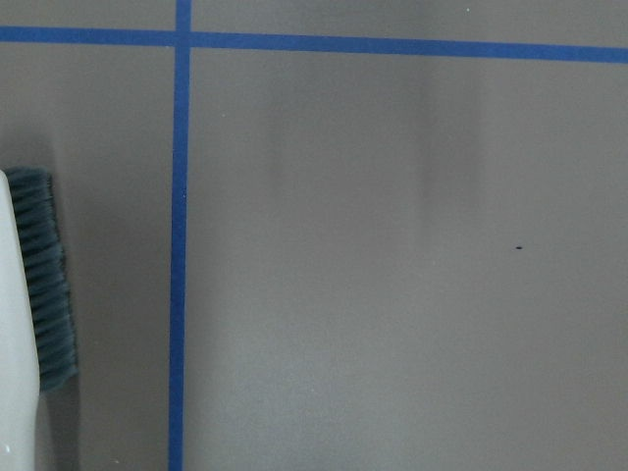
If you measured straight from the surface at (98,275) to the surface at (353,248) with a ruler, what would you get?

approximately 7 in

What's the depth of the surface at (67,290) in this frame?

approximately 12 in

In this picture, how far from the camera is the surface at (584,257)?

approximately 12 in

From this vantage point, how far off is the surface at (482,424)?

approximately 13 in

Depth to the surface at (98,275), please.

approximately 12 in

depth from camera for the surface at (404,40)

approximately 12 in

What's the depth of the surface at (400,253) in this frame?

approximately 12 in

